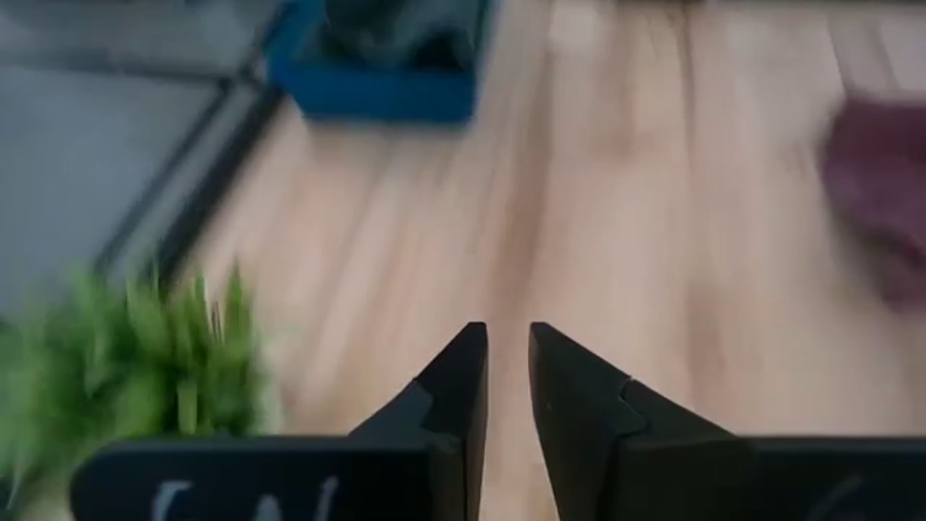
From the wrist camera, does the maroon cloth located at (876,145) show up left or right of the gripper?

right

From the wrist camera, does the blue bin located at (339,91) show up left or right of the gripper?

left

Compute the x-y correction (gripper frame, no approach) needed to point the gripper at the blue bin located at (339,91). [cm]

12.2cm to the left, then 5.8cm up

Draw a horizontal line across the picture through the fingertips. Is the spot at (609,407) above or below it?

below

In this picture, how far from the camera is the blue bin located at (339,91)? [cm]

40.3cm

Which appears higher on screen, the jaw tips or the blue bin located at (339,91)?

the blue bin located at (339,91)

